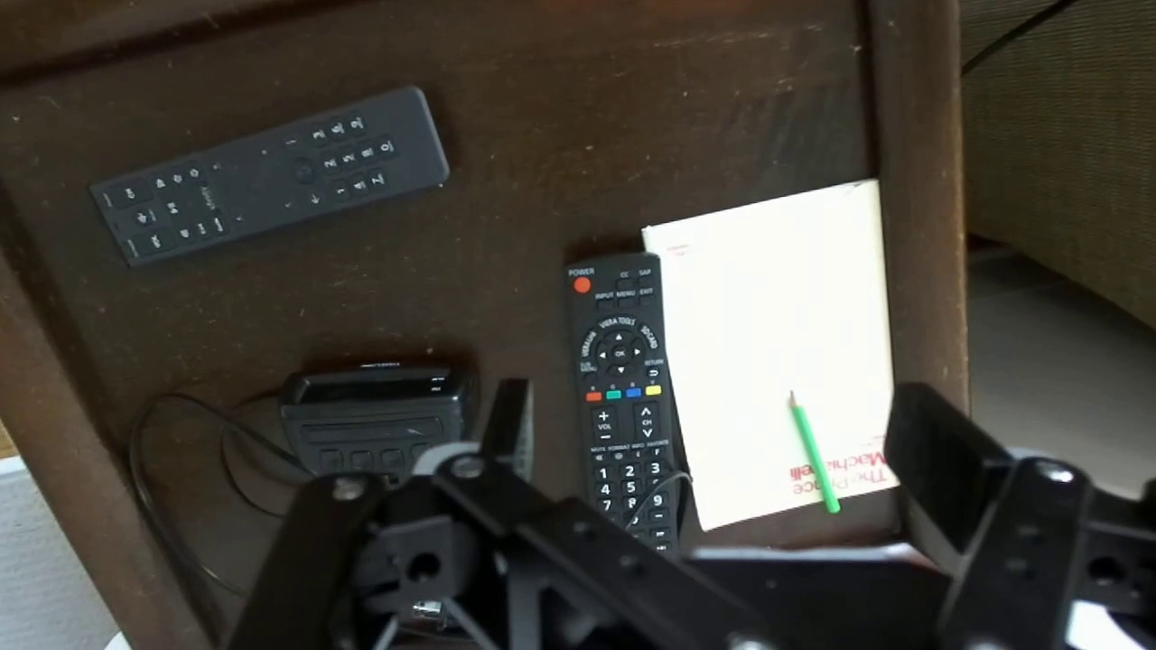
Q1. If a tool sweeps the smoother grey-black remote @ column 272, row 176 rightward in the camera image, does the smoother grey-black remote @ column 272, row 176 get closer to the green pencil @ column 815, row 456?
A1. yes

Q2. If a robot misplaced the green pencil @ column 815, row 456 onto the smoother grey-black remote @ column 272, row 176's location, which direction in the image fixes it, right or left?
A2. right

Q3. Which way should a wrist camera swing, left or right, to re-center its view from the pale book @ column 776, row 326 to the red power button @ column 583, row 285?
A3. left

